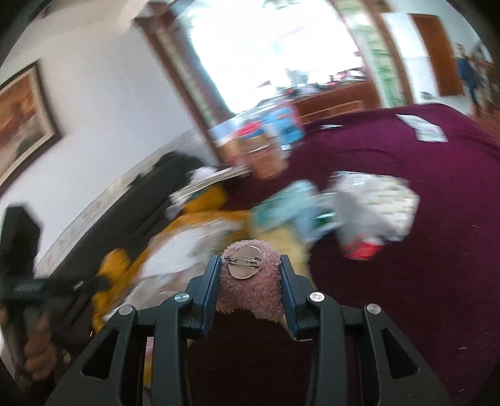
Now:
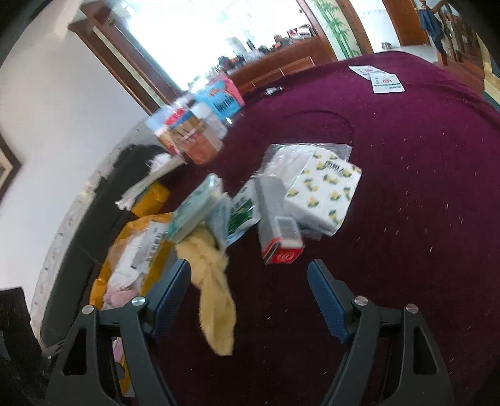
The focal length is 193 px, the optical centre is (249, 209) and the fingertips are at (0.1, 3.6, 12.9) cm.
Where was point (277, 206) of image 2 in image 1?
[358, 214]
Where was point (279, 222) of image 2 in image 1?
[362, 225]
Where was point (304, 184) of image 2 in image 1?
[379, 198]
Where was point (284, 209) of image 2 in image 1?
[366, 215]
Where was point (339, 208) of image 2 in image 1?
[406, 219]
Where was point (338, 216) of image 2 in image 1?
[406, 225]
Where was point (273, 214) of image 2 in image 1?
[356, 218]
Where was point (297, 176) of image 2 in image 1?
[371, 193]
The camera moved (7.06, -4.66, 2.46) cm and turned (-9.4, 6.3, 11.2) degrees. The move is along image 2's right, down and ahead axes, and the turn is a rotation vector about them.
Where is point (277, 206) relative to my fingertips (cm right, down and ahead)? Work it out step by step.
In image 1: (358, 214)
Lens distortion: too large to triangulate
Depth ≈ 17.6 cm
Right of the camera = (x − centre x) × depth ÷ focal length = (277 − 249) × 17.6 ÷ 193 = 2.6 cm
Down from the camera = (y − centre y) × depth ÷ focal length = (206 − 209) × 17.6 ÷ 193 = -0.3 cm
From the fingertips = (right, down, depth) − fingertips = (2.6, -0.3, 17.6) − (0.1, 3.6, 12.9) = (2.5, -3.9, 4.7) cm
Would closing now pinch that exact spot? no
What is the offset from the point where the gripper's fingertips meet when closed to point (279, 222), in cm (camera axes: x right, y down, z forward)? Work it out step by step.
In image 1: (362, 225)
Lens distortion: too large to triangulate
Depth ≈ 16.2 cm
Right of the camera = (x − centre x) × depth ÷ focal length = (279 − 249) × 16.2 ÷ 193 = 2.5 cm
Down from the camera = (y − centre y) × depth ÷ focal length = (222 − 209) × 16.2 ÷ 193 = 1.1 cm
From the fingertips = (right, down, depth) − fingertips = (2.5, 1.1, 16.2) − (0.1, 3.6, 12.9) = (2.4, -2.5, 3.3) cm
Would closing now pinch that exact spot? no
